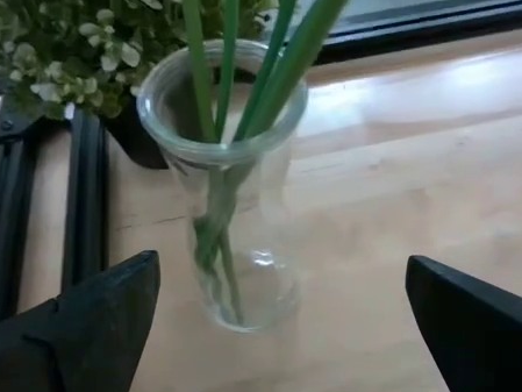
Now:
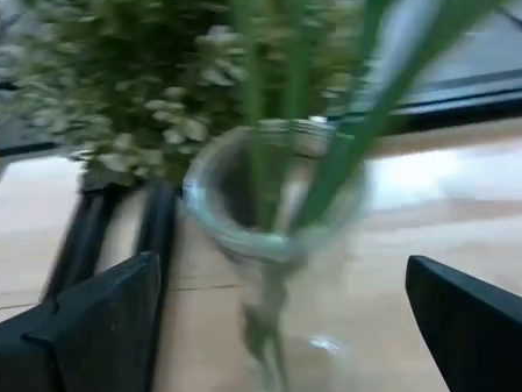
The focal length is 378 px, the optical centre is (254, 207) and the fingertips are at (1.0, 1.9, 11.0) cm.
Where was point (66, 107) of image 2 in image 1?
out of view
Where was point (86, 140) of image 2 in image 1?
[10, 70]
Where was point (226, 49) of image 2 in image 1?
out of view
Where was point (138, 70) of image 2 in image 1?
out of view
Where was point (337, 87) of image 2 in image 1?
[269, 11]
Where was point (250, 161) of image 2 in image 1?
[193, 83]
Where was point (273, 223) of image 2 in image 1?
[220, 135]
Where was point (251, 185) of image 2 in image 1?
[196, 108]
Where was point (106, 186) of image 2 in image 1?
[30, 126]
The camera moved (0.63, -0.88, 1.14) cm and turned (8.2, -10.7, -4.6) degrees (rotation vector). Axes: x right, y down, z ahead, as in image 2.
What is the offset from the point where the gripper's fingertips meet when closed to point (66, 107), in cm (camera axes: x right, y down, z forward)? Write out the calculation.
Match in image 1: out of view, so can't triangulate
Depth ≈ 14.1 cm
Right of the camera = (x - centre x) × depth / focal length = (66 - 254) × 14.1 / 378 = -7.0 cm
Down from the camera = (y - centre y) × depth / focal length = (107 - 207) × 14.1 / 378 = -3.7 cm
From the fingertips = (right, down, depth) - fingertips = (-7.0, -3.7, 14.1) - (1.0, 1.9, 11.0) = (-8.0, -5.6, 3.1) cm
Between the fingers? no
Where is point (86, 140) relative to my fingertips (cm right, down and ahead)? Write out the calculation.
Match in image 1: (10, 70)
Lens distortion: small
Corrected for the turn = (10, 70) rotated by (-8.2, 10.7, 4.6) degrees = (115, 124)
Parallax in x = 115 - 86 = 29 px
Pixels from centre = 115 - 254 = -139 px
Depth = (focal length × move right - pixels from centre × move ahead) / parallax = (378 × 0.63 - (-139) × 1.14) / 29 = (238.14 - (-158.46)) / 29 = 396.6 / 29 = 13.7 cm
Right of the camera = (x - centre x) × depth / focal length = (86 - 254) × 13.7 / 378 = -6.1 cm
Down from the camera = (y - centre y) × depth / focal length = (140 - 207) × 13.7 / 378 = -2.4 cm
From the fingertips = (right, down, depth) - fingertips = (-6.1, -2.4, 13.7) - (1.0, 1.9, 11.0) = (-7.1, -4.3, 2.7) cm
Between the fingers? no
